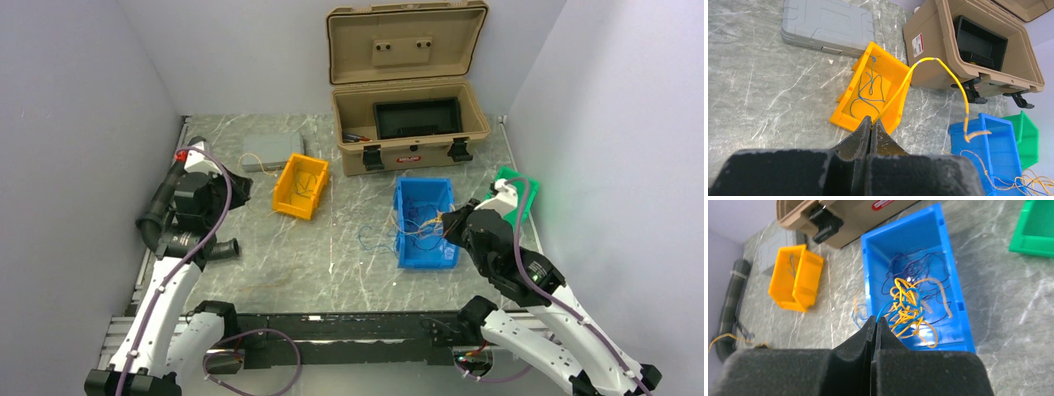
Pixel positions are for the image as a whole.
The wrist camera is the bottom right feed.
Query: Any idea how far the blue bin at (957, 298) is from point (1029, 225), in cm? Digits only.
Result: 21.8
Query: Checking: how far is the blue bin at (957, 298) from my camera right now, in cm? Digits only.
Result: 24.0
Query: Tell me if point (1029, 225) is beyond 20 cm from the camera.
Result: Yep
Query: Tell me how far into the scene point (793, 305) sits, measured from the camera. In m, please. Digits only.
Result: 0.499
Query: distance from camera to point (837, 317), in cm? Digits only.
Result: 47.3
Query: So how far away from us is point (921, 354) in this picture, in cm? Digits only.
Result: 3.3
